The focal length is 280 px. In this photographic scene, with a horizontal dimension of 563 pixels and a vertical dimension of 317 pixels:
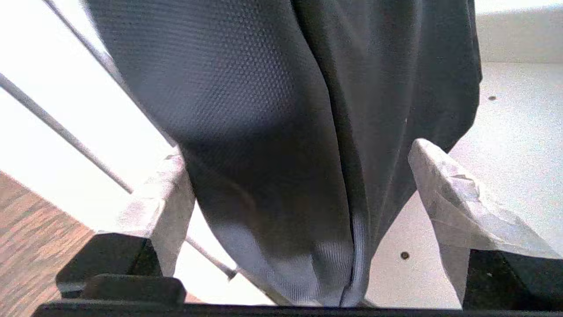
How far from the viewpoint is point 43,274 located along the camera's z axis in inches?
8.33

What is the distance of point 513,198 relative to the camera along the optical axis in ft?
1.020

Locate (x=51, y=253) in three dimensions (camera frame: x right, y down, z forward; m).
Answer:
(-0.175, 0.072, 0.211)

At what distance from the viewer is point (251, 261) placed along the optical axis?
128 mm

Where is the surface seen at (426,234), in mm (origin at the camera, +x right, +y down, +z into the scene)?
(167, 87, 325)

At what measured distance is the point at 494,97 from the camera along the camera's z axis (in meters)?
0.416

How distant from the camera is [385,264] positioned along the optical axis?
0.325m

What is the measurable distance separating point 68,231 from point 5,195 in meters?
0.048

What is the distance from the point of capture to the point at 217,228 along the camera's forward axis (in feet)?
0.391

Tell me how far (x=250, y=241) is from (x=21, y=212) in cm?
18.1

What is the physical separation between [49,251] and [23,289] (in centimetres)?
3.0

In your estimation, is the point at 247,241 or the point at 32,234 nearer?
the point at 247,241

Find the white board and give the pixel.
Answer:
(505,132)

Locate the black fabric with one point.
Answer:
[272, 109]

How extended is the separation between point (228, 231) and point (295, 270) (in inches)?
1.34

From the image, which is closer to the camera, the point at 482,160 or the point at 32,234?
the point at 32,234

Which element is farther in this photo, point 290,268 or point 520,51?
point 520,51

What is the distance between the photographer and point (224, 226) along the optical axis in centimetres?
11.7

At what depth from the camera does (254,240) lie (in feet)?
0.389
